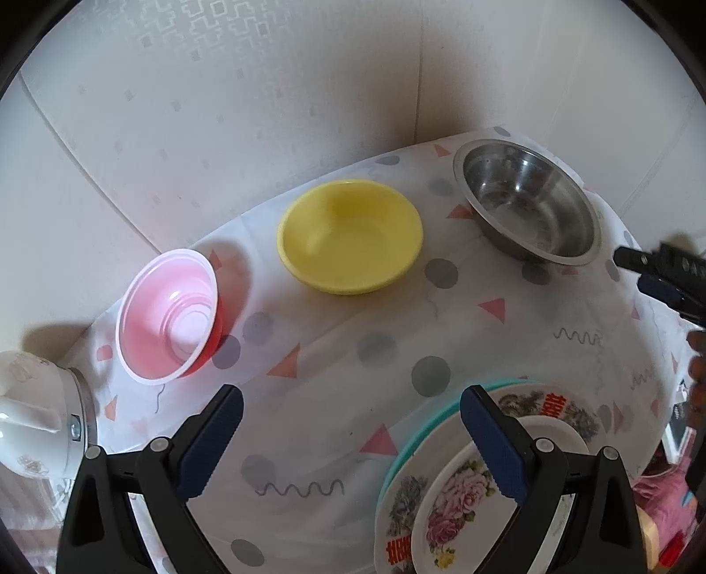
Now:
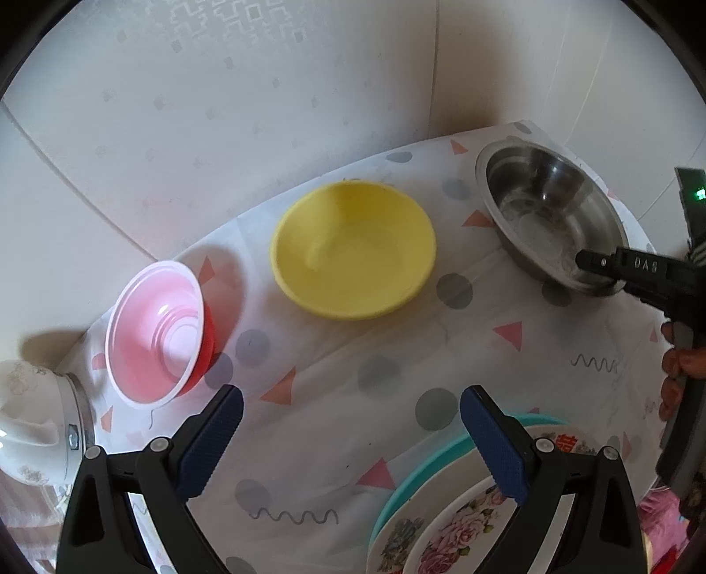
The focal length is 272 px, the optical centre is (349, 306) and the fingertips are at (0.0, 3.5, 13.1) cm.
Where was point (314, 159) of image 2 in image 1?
[310, 164]
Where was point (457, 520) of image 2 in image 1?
[459, 483]
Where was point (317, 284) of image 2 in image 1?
[320, 265]
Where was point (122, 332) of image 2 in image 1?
[133, 317]
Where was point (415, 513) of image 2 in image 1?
[419, 471]
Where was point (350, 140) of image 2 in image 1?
[343, 147]
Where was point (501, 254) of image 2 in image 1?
[482, 241]
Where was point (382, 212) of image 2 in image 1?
[374, 207]
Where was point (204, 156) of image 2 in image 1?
[212, 158]
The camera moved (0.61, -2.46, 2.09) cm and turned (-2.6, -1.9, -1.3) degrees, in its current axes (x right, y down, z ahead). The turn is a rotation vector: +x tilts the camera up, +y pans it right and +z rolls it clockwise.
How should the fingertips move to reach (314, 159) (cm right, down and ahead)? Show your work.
Match in image 1: (310, 164)
Lens distortion: too large to triangulate
Depth by eye ≈ 25.9 cm
Right of the camera ≈ -3.8 cm
Down from the camera ≈ -15.8 cm
From the fingertips = (right, down, depth) - fingertips = (-3.8, -15.8, 25.9) - (0.0, 3.5, 13.1) = (-3.8, -19.3, 12.8) cm
Between the fingers? no
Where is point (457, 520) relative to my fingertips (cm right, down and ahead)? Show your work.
Match in image 1: (459, 483)
Lens distortion: too large to triangulate
Depth by eye ≈ 12.0 cm
Right of the camera ≈ 6.8 cm
Down from the camera ≈ 13.5 cm
From the fingertips = (right, down, depth) - fingertips = (6.8, 13.5, 12.0) - (0.0, 3.5, 13.1) = (6.8, 10.0, -1.1) cm
Between the fingers? no
